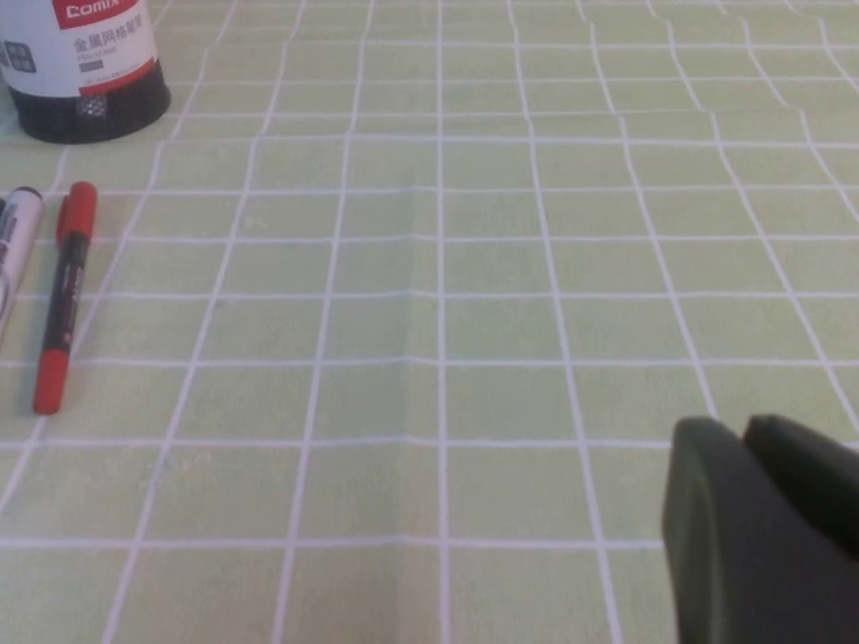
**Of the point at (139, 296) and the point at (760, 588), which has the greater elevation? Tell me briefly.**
Of the point at (139, 296) and the point at (760, 588), the point at (760, 588) is higher.

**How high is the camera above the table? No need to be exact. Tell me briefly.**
The lens's height over the table is 0.22 m.

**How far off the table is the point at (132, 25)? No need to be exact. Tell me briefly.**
The point at (132, 25) is 0.05 m above the table.

